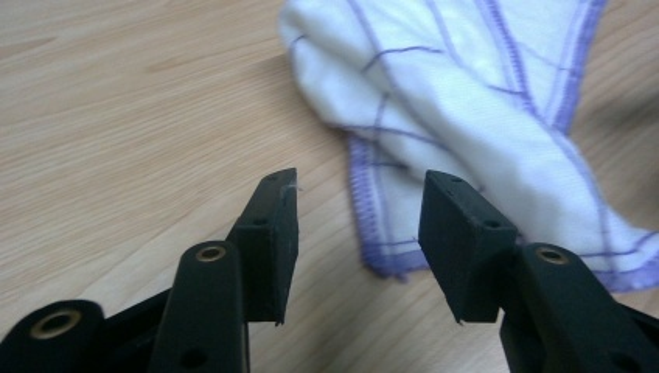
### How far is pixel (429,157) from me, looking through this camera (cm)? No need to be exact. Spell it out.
thirteen centimetres

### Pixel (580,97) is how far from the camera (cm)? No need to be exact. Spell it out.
eighteen centimetres

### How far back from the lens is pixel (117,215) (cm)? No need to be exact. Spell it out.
thirteen centimetres

